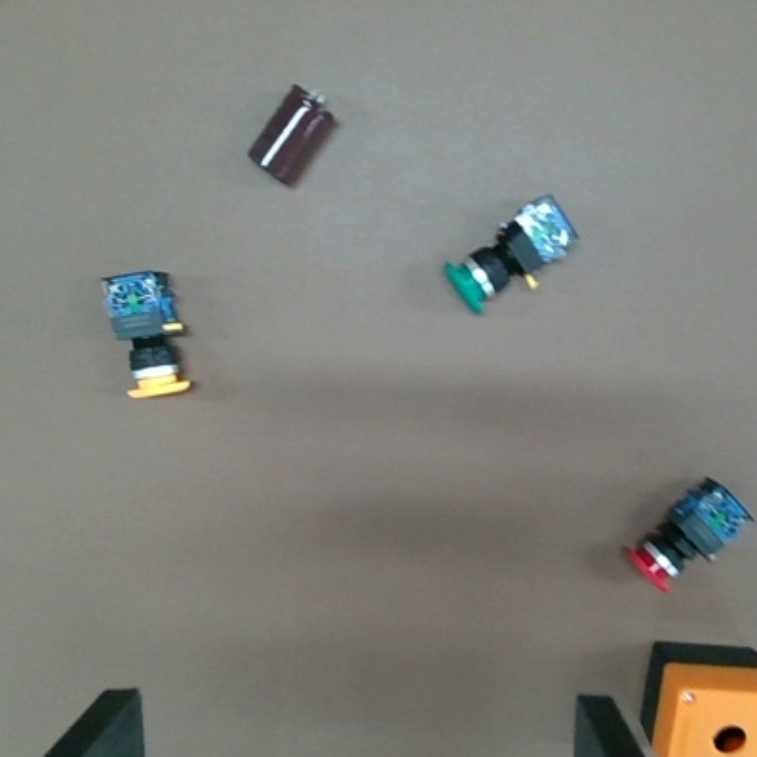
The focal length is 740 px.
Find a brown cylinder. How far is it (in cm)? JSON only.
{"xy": [301, 124], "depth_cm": 43.5}
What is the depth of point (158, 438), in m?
0.510
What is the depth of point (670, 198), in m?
0.461
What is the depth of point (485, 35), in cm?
44.2
